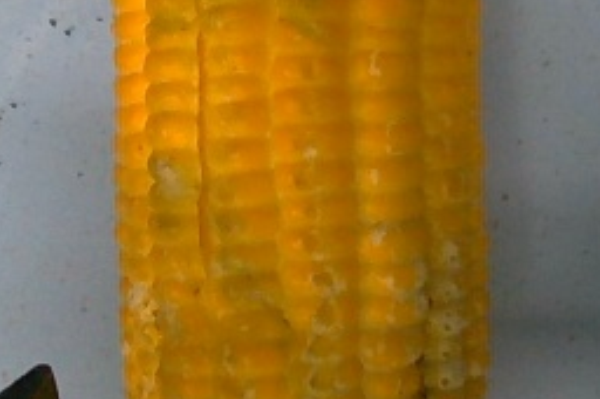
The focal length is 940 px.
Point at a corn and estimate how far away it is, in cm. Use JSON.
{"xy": [298, 156], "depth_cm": 10.6}
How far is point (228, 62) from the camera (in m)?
0.11
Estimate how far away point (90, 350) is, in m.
0.15
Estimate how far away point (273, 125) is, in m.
0.11
